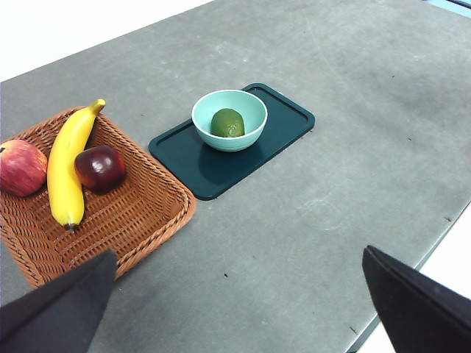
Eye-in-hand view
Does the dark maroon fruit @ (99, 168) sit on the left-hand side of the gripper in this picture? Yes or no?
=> yes
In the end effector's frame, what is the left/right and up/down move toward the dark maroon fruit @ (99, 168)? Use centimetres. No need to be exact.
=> To center the dark maroon fruit @ (99, 168) on the tool axis, the gripper moves 19 cm left and 7 cm down.
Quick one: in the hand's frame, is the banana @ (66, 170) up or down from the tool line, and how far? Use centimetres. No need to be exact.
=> For the arm to point straight at the banana @ (66, 170), its up/down shift in the gripper's own frame is 8 cm down.
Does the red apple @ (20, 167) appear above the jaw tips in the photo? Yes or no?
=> Yes.
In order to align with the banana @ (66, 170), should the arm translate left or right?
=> Left.
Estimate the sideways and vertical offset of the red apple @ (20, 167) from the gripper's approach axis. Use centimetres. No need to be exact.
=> In gripper coordinates, pointing the fingers straight at the red apple @ (20, 167) calls for a shift of 29 cm left and 7 cm down.
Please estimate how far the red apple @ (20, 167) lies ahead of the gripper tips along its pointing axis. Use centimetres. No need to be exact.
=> Looks like 31 cm.
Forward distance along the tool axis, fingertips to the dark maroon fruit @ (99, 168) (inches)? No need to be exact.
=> The dark maroon fruit @ (99, 168) is 12 in ahead.
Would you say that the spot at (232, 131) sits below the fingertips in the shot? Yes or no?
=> No.
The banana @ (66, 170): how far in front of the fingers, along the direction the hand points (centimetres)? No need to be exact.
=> Close to 32 cm.
